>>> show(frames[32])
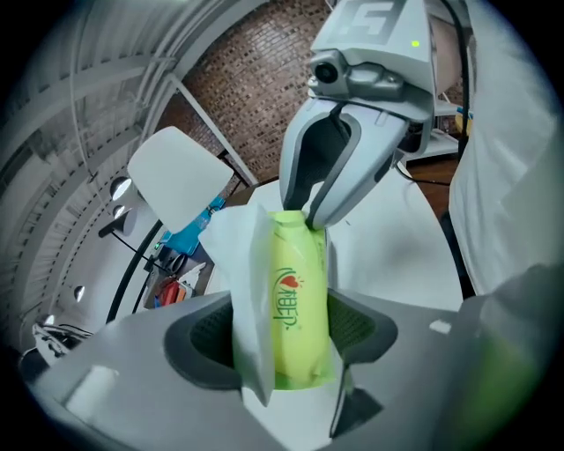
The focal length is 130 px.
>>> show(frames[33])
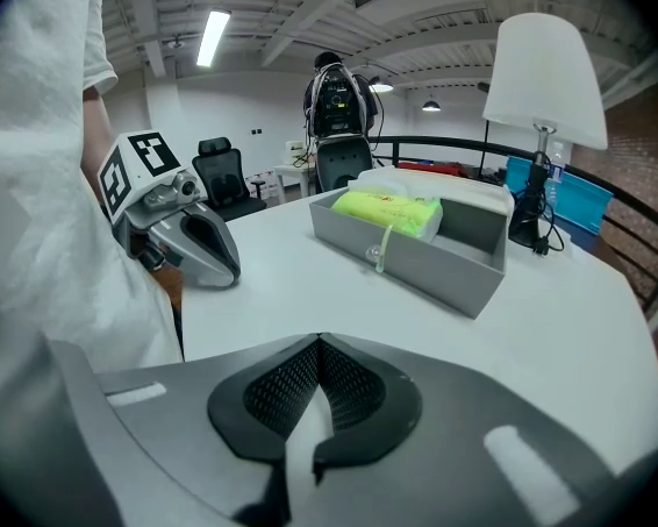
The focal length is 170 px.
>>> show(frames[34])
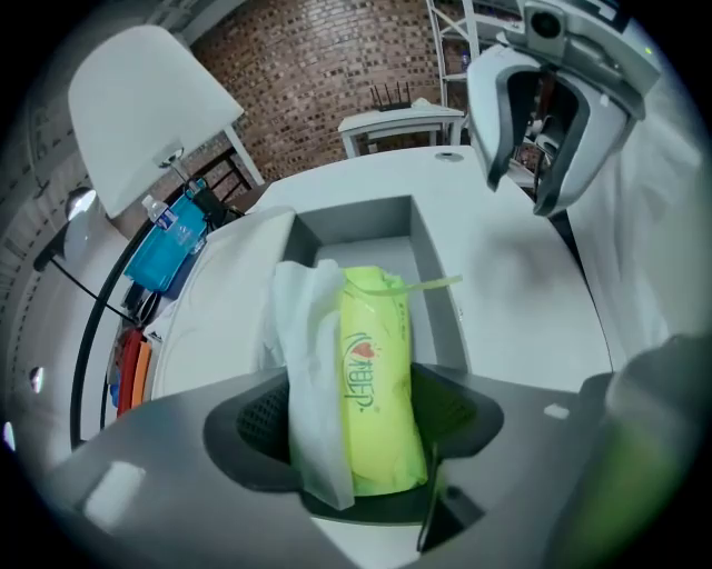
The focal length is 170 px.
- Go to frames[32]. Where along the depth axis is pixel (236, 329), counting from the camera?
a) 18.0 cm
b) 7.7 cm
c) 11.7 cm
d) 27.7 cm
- b)
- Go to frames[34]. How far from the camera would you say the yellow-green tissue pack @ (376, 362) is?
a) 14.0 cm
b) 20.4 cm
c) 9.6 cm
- c)
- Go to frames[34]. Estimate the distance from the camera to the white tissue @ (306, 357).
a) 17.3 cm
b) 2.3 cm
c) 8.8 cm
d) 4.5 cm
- c)
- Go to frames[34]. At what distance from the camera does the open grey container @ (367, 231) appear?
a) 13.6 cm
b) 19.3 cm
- b)
